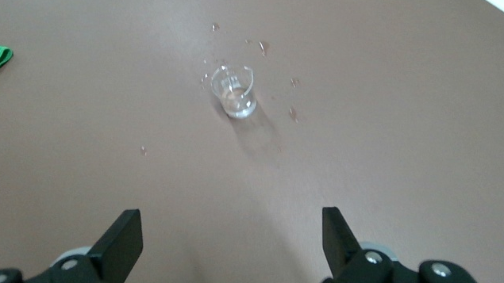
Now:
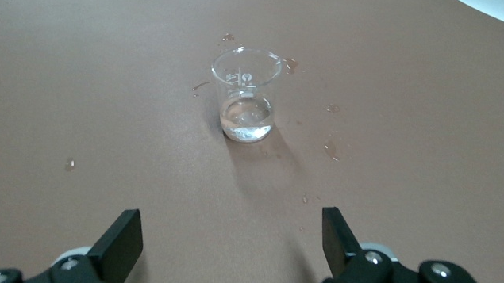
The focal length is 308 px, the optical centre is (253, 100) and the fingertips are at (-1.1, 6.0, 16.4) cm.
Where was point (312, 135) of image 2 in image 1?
[282, 106]
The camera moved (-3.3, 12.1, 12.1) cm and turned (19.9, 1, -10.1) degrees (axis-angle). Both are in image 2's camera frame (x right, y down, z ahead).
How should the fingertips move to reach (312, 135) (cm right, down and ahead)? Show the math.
Match in image 1: (282, 106)
Lens distortion: small
Corrected for the turn = (282, 106) rotated by (-19.9, -1, 10.1) degrees = (267, 223)
Disparity in y = 223 - 135 = 88 px
Pixels from centre = 223 - 100 = 123 px
Depth = (focal length · move down - pixels from centre · move ahead) / disparity = (308 · 12.1 - 123 · 12.1) / 88 = (3726.8 - 1488.3) / 88 = 2238.5 / 88 = 25.4 cm
Right of the camera = (x - centre x) · depth / focal length = (312 - 253) · 25.4 / 308 = 4.9 cm
Down from the camera = (y - centre y) · depth / focal length = (135 - 100) · 25.4 / 308 = 2.9 cm
Offset = (right, down, depth) - fingertips = (4.9, 2.9, 25.4) - (-1.1, 6.0, 16.4) = (6.0, -3.1, 9.0) cm
Between the fingers? no
